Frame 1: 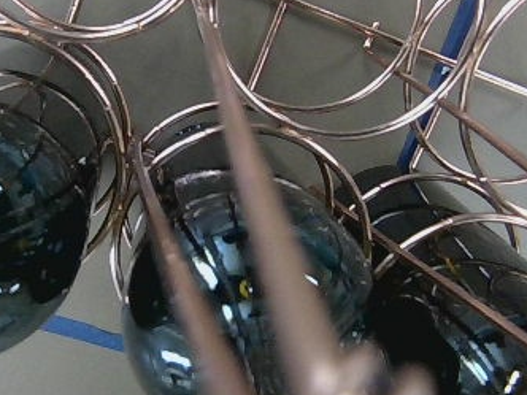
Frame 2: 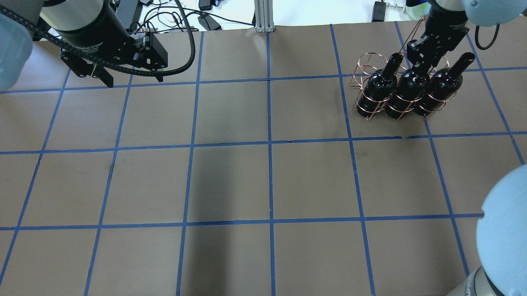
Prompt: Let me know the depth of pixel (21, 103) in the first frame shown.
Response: Somewhere near 20.3 cm.

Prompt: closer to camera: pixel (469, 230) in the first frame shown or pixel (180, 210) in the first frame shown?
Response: It looks like pixel (180, 210) in the first frame shown is nearer.

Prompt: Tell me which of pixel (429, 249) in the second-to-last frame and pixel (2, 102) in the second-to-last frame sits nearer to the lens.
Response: Pixel (2, 102) in the second-to-last frame is in front.

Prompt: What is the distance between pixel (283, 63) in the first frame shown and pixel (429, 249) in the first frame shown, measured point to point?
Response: approx 12.7 cm

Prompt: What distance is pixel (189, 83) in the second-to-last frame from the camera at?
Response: I'd say 34.0 cm.

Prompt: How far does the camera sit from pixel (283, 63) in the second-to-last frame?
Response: 34.5 cm.

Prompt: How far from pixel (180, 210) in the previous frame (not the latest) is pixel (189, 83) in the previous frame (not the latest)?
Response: Roughly 14.3 cm.

